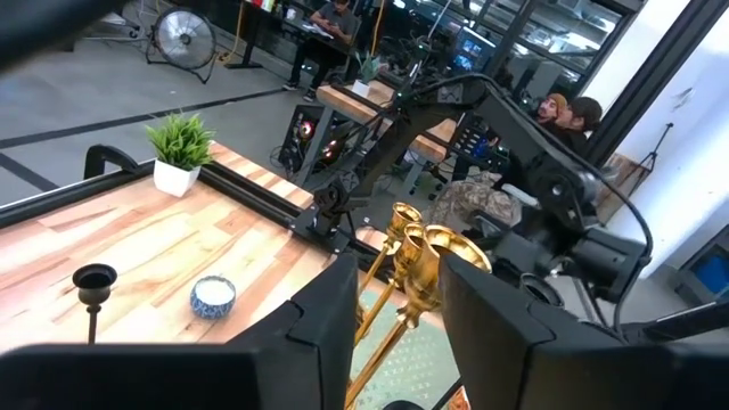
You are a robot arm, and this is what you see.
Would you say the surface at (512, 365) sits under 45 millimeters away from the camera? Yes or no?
no

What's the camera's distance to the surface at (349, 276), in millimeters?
88 millimeters

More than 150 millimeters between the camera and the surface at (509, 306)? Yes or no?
no

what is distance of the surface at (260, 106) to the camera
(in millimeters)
4288 millimeters

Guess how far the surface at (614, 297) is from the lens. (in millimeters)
431 millimeters

